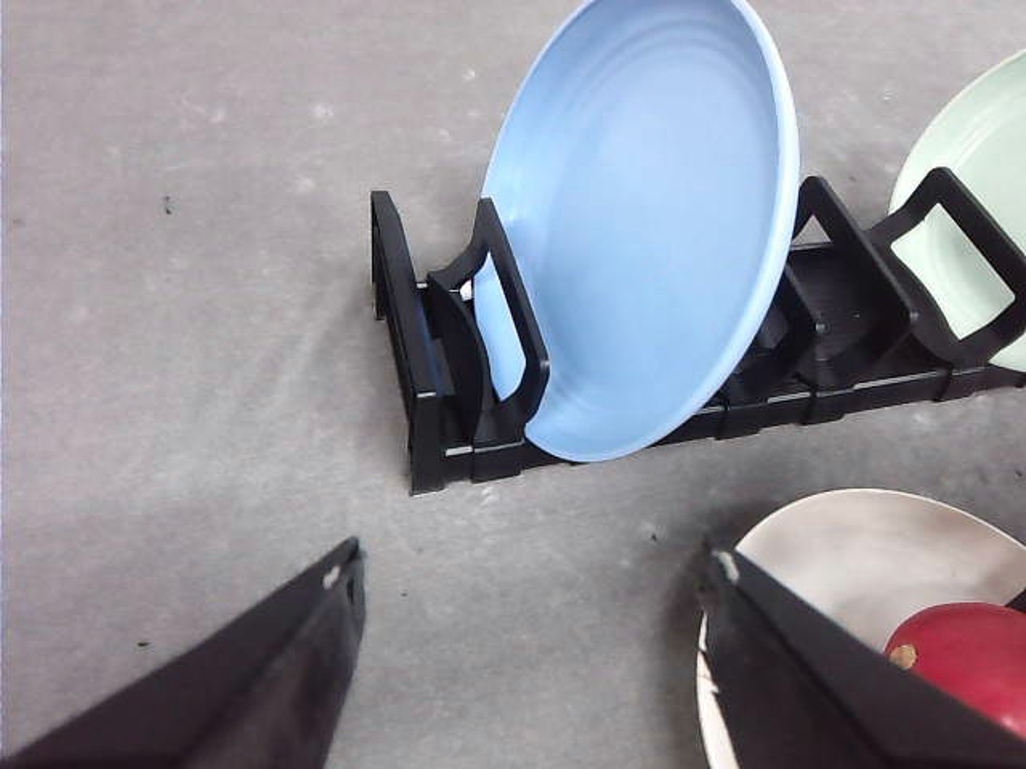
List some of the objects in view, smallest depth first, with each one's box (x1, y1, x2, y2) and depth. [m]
red apple: [885, 602, 1026, 739], 0.255 m
light blue plate: [475, 0, 798, 461], 0.324 m
beige plate: [696, 489, 1026, 769], 0.353 m
black dish rack: [370, 168, 1026, 493], 0.412 m
light green plate: [890, 51, 1026, 372], 0.450 m

